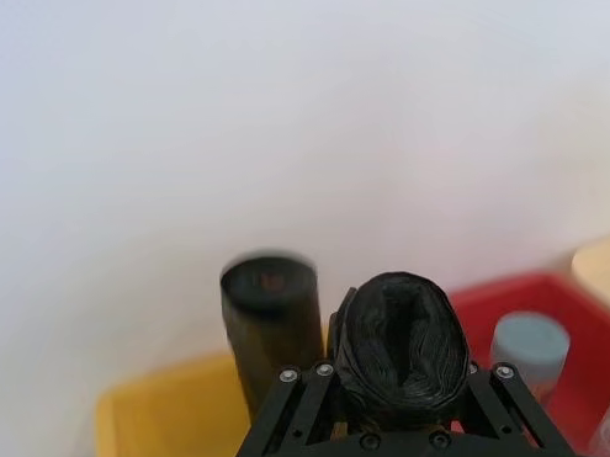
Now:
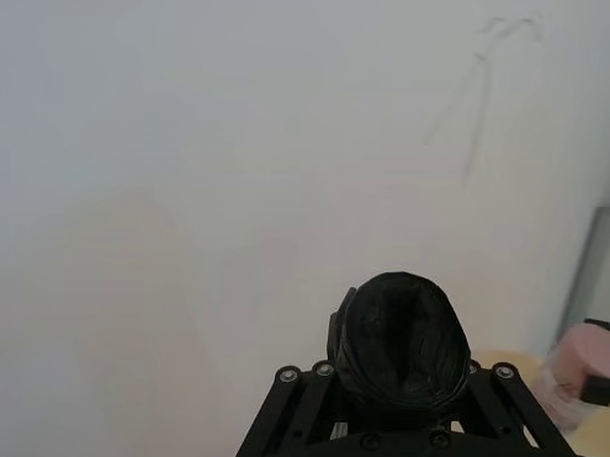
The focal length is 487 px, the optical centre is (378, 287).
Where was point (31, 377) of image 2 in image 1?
[406, 68]
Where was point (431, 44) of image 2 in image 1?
out of view
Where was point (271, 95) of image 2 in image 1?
out of view
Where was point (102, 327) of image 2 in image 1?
[453, 38]
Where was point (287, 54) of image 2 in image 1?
out of view
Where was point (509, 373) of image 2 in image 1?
on the gripper
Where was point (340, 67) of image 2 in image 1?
out of view
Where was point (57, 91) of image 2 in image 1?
out of view
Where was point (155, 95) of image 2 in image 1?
out of view
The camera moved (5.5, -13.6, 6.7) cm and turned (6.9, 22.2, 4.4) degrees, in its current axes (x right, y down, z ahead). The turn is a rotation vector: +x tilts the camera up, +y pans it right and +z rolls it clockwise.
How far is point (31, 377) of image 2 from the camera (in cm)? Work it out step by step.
In image 1: (406, 68)
Lens distortion: small
Without the rotation = (406, 68) rotated by (-6.9, -22.2, -4.4) degrees = (199, 131)
Disparity in y = 131 - 377 = -246 px
Pixels from centre = 131 - 287 = -156 px
Depth = (focal length × move down - pixels from centre × move ahead) / disparity = (487 × (-13.6) - (-156) × 6.7) / (-246) = (-6623.2 - (-1045.2)) / (-246) = -5578 / (-246) = 22.7 cm
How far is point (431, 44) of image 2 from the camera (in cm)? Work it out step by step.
In image 1: out of view, so can't triangulate
Depth ≈ 35.2 cm
